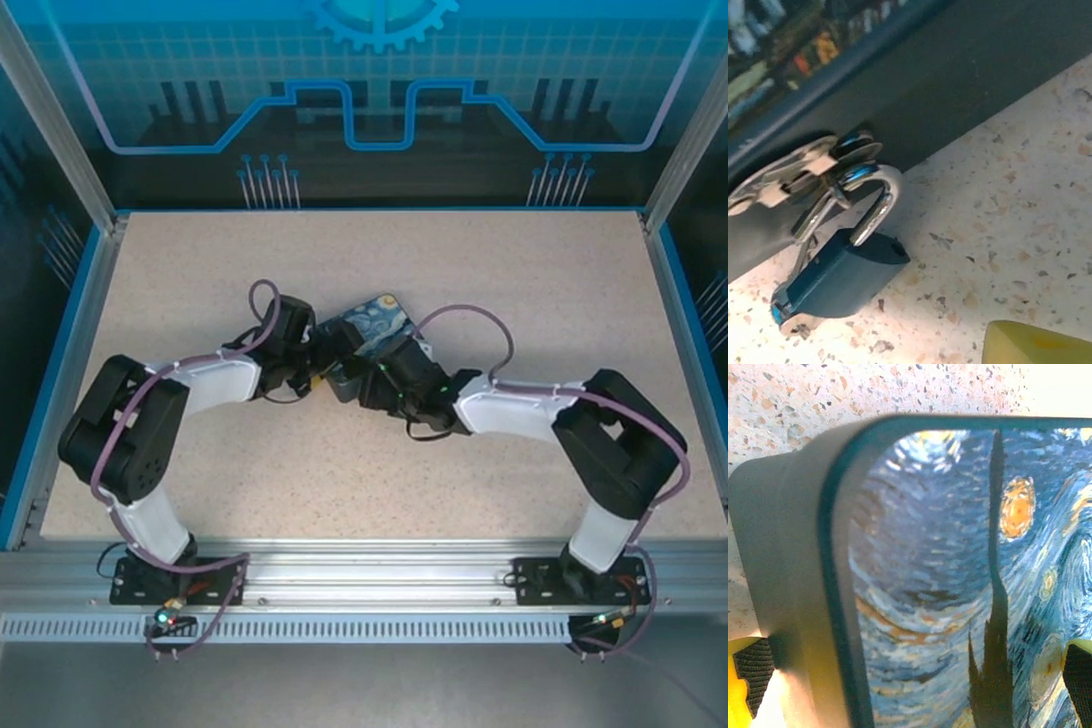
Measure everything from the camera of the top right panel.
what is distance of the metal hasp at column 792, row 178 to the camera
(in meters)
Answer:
about 0.066 m
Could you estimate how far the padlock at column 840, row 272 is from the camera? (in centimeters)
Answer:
about 10.3 cm
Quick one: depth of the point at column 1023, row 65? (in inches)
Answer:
about 3.6 in
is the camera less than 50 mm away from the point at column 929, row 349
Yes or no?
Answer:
no
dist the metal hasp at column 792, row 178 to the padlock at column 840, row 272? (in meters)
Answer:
about 0.043 m
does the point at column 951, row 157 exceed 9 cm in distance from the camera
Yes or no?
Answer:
yes
